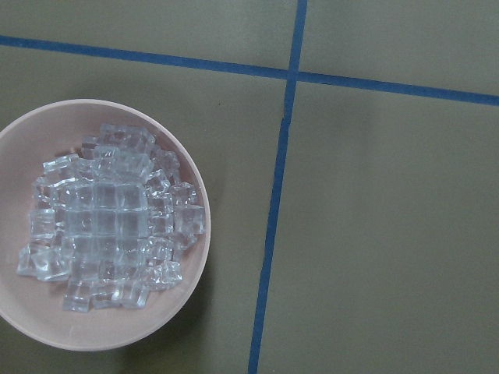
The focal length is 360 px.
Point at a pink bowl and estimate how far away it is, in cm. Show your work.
Location: (52, 128)
Endpoints: (105, 101), (105, 349)
Span in the image = 349 - 101 = 248 px
Physical span: about 19.7 cm
Distance from the camera = focal length * physical span / span in the image = 360 * 19.7 / 248 = 28.6 cm
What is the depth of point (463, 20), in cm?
36.9
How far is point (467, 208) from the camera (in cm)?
37.3
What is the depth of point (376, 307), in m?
0.38
